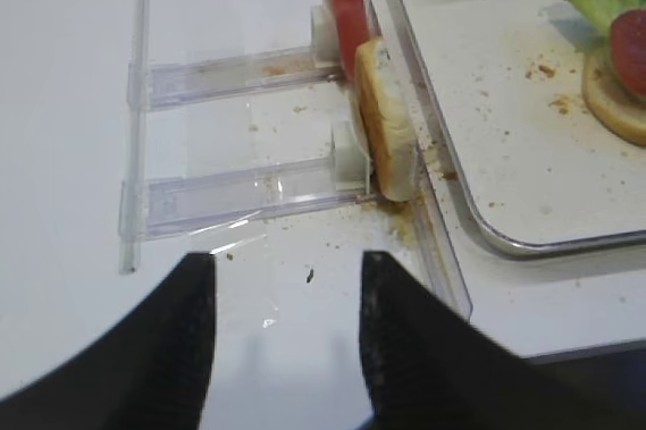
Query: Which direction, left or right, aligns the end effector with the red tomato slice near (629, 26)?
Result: right
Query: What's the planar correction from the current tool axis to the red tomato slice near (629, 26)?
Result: 20.4 cm to the right, 2.4 cm up
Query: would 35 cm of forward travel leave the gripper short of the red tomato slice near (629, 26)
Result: No
